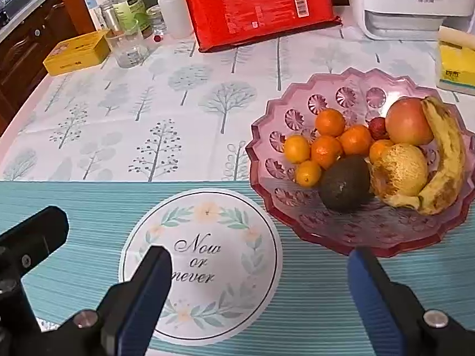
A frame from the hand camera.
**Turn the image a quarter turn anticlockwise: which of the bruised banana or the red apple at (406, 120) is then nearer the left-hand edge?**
the red apple

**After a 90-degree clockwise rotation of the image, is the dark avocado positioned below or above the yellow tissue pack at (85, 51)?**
below

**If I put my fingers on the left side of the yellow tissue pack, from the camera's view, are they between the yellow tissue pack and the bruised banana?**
no

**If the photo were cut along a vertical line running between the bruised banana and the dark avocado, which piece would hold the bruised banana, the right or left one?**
right

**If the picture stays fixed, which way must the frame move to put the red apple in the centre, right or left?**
right

